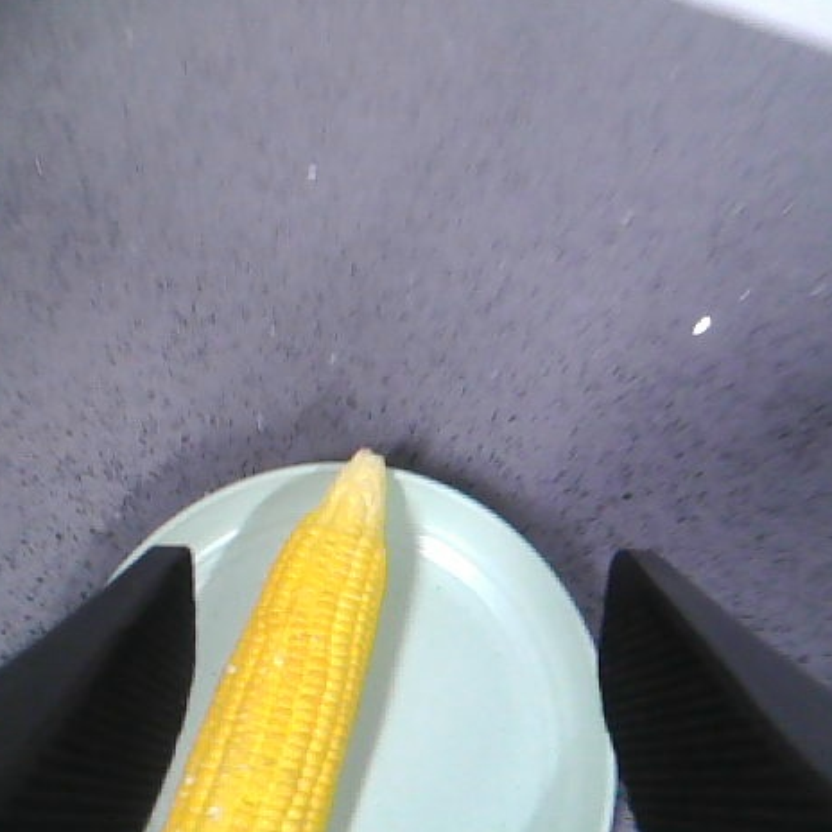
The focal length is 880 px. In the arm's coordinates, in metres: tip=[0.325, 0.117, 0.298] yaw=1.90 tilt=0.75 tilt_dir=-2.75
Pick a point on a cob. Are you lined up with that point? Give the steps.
Cob: at (264, 764)
Spot straight below the gripper: (421, 697)
Offset right in the picture ≈ -0.047 m
Offset up in the picture ≈ -0.022 m
Picture right, in the arm's axes = (cos(yaw), sin(yaw)) = (cos(1.90), sin(1.90)) = (-0.323, 0.946)
Picture up, in the arm's axes = (-sin(yaw), cos(yaw)) = (-0.946, -0.323)
Move = offset right · picture right + offset up · picture up = -0.047 · (-0.323, 0.946) + (-0.022) · (-0.946, -0.323) = (0.036, -0.037) m
Target = tip + move = (0.325, 0.117) + (0.036, -0.037) = (0.361, 0.080) m
Length of the move = √(0.036² + (-0.037)²) = 0.052 m
Lined up (within 0.02 m)? 0.052 ≥ 0.02, so no
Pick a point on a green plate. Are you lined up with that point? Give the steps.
Green plate: at (479, 746)
Spot straight below the gripper: (421, 697)
Offset right in the picture ≈ 0.020 m
Offset up in the picture ≈ -0.016 m
Picture right, in the arm's axes = (cos(yaw), sin(yaw)) = (cos(1.90), sin(1.90)) = (-0.323, 0.946)
Picture up, in the arm's axes = (-sin(yaw), cos(yaw)) = (-0.946, -0.323)
Move = offset right · picture right + offset up · picture up = 0.020 · (-0.323, 0.946) + (-0.016) · (-0.946, -0.323) = (0.009, 0.024) m
Target = tip + move = (0.325, 0.117) + (0.009, 0.024) = (0.334, 0.141) m
Length of the move = √(0.009² + 0.024²) = 0.026 m
Lined up (within 0.02 m)? 0.026 ≥ 0.02, so no
